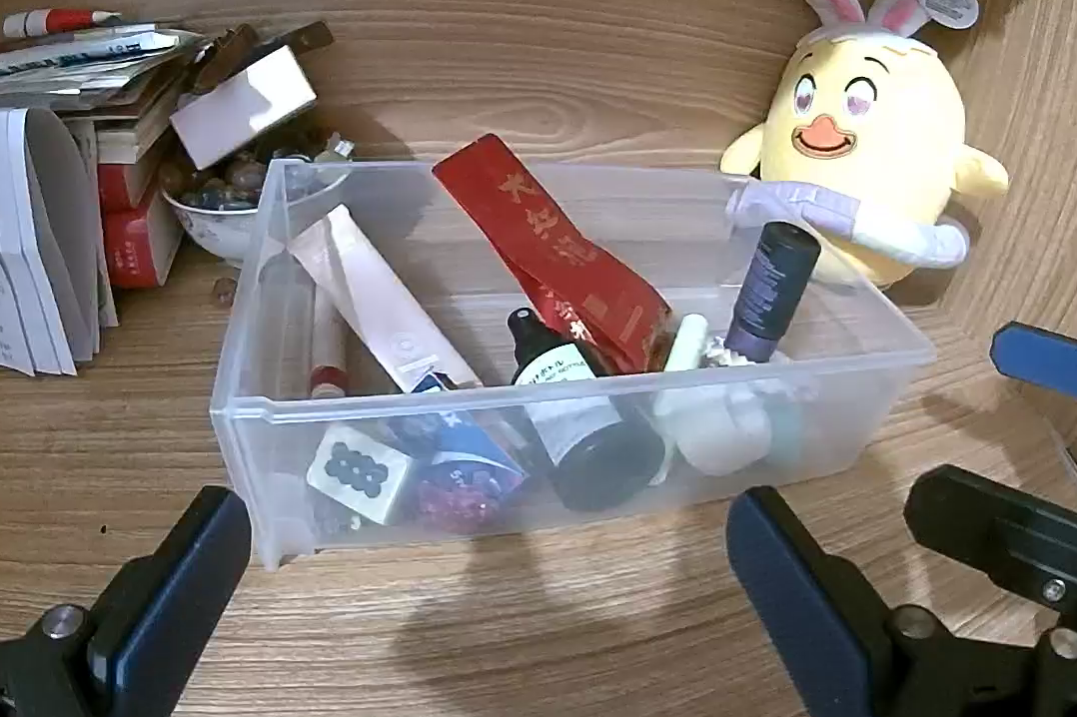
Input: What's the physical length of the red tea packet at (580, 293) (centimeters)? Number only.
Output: 12.3
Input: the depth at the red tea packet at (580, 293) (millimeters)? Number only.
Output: 262
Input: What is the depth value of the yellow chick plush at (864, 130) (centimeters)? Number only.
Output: 30.9
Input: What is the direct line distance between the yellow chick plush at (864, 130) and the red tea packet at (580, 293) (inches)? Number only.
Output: 8.7
